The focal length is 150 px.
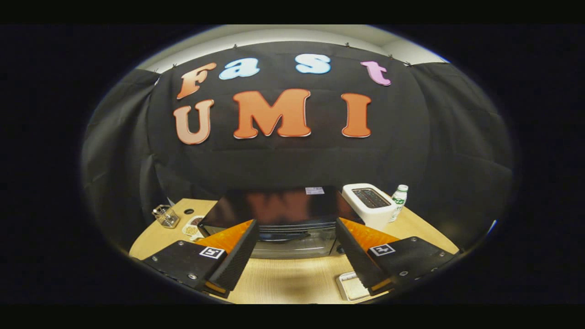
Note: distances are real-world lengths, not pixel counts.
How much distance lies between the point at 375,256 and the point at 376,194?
447mm

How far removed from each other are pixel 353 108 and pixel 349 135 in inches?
6.81

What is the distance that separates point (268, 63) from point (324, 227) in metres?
0.83

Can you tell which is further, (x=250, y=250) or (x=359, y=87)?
(x=359, y=87)

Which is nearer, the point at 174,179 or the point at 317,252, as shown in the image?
the point at 317,252

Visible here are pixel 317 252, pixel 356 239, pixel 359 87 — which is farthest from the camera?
pixel 359 87

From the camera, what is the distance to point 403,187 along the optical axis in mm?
424

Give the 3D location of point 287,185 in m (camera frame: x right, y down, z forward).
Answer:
(-0.051, 0.090, 0.790)

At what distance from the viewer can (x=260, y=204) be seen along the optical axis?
1.167 ft

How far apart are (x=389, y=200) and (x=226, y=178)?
2.560 feet

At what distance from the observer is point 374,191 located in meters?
0.49

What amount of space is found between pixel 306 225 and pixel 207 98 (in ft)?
2.71

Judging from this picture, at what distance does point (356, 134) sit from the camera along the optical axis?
705mm

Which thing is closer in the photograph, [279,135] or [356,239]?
[356,239]

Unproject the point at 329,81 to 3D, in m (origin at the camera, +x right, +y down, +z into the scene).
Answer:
(0.166, -0.516, 0.611)

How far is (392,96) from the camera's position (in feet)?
2.07

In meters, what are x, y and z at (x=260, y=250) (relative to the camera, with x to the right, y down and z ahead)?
(-0.093, 0.233, 0.323)

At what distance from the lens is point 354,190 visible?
1.633 feet

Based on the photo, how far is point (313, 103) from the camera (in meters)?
0.66

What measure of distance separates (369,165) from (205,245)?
82.6cm

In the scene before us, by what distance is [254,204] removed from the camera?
0.36 meters

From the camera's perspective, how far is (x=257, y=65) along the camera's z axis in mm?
559

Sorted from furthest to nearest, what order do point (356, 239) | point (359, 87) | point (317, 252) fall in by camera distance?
point (359, 87), point (317, 252), point (356, 239)
